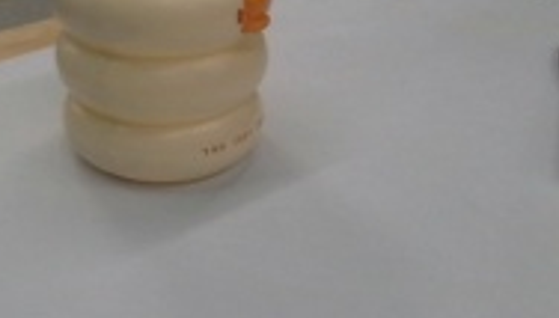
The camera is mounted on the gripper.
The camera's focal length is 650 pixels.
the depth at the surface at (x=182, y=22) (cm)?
26.6
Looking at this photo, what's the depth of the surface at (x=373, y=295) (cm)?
26.1
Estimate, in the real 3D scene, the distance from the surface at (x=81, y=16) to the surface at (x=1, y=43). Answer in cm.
26.6
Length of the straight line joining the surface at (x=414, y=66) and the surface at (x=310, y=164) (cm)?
14.9
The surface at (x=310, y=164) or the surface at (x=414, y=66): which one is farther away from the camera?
surface at (x=414, y=66)
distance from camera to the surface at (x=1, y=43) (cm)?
49.6
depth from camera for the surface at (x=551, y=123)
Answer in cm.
39.5
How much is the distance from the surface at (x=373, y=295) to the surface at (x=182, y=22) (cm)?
13.5
